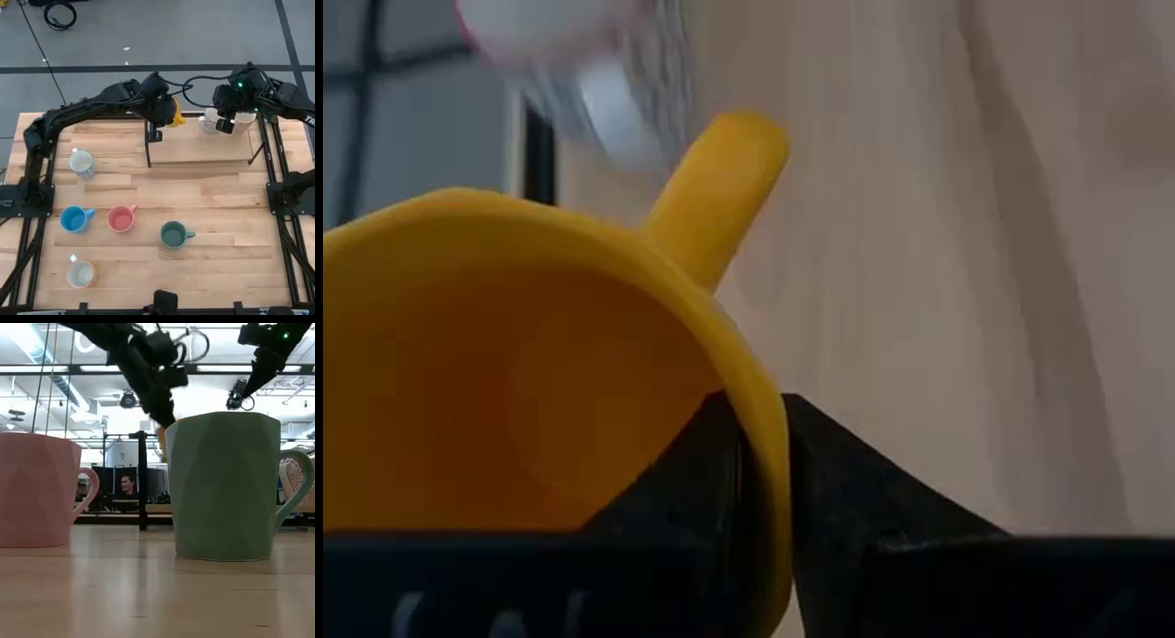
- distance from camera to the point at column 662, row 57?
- 23.4 centimeters.
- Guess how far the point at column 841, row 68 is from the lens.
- 29.1 centimeters.
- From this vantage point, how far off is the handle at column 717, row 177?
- 9.1 centimeters.
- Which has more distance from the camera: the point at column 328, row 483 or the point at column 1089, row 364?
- The point at column 1089, row 364.
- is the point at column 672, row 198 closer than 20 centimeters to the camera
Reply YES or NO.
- YES.
